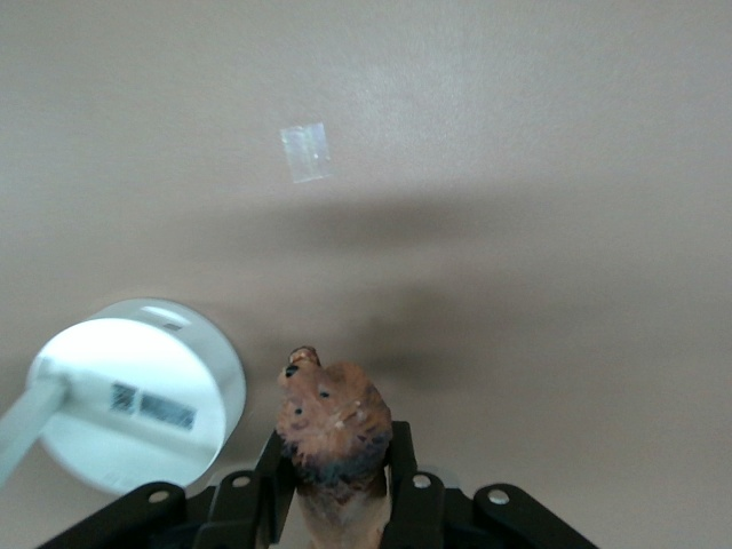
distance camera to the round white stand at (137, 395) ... 10.3 inches
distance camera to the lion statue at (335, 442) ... 4.9 inches
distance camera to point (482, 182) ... 9.8 inches
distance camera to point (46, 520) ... 13.0 inches
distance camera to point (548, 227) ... 10.0 inches
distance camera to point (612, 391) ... 11.0 inches
